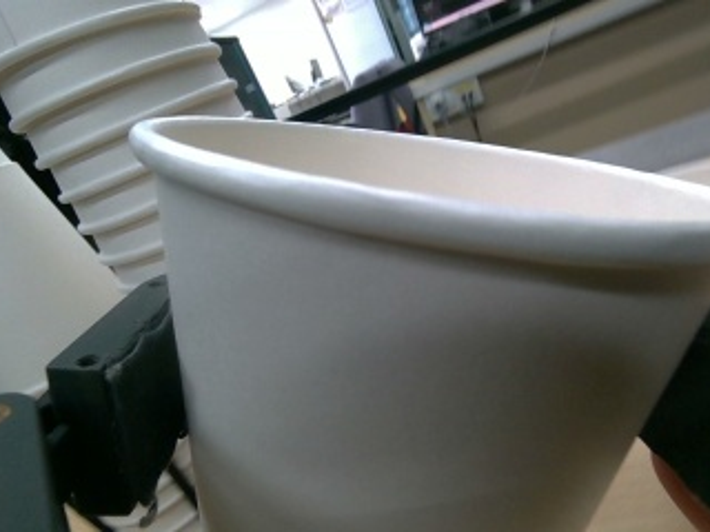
distance the surface at <96, 47> and the surface at <7, 473>
Report lengths in millimeters. Reply in plain English.
The distance separating the surface at <96, 47> and the surface at <7, 473> is roughly 155 millimeters.
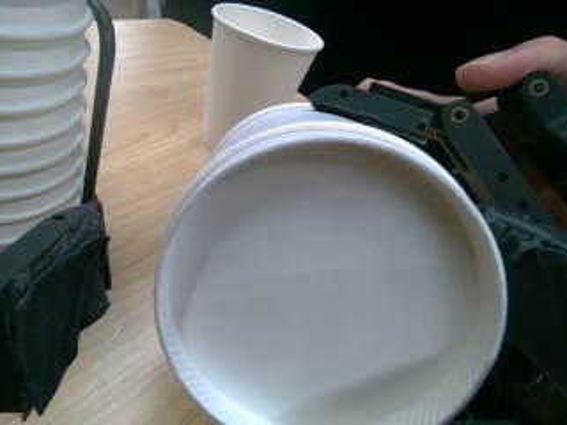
distance the surface at <73, 220> and the surface at <123, 153>
Report lengths in millimeters. Reply in plain English.
The distance separating the surface at <73, 220> and the surface at <123, 153> is roughly 238 millimeters.
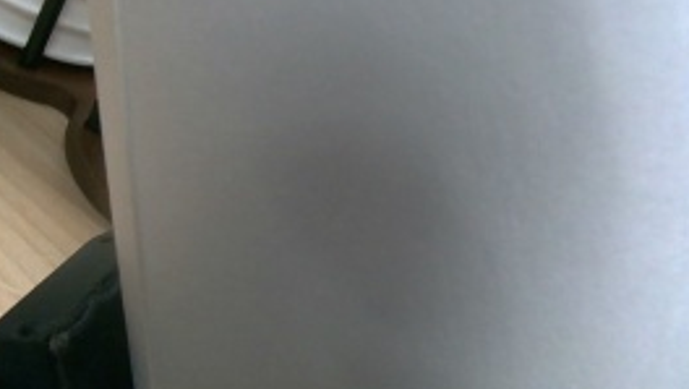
distance the surface at <116, 309> and the surface at <118, 173>
Report lengths in millimeters. Reply in plain English.
The distance separating the surface at <116, 309> and the surface at <118, 173> is roughly 22 millimeters.
